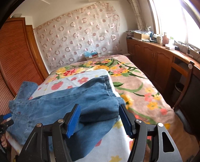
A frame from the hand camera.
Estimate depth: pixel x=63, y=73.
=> 1.233 m
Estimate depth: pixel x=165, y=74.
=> 0.896 m
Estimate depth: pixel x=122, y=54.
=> 2.095 m
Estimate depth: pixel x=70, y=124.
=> 0.075 m
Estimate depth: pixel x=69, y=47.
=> 1.973 m
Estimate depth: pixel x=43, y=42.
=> 1.791 m
